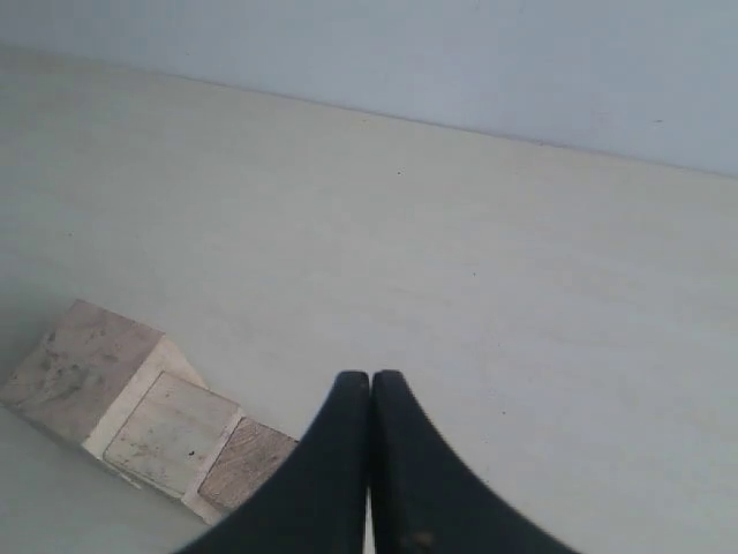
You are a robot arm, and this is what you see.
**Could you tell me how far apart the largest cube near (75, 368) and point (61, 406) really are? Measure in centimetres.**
2.3 cm or so.

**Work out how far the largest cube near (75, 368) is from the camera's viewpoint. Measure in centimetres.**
Roughly 32.9 cm.

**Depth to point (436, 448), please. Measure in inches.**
It's 3.4 in away.

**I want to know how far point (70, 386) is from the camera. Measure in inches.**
It's about 12.7 in away.

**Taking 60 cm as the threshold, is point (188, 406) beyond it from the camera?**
No

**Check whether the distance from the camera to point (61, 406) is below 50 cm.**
Yes

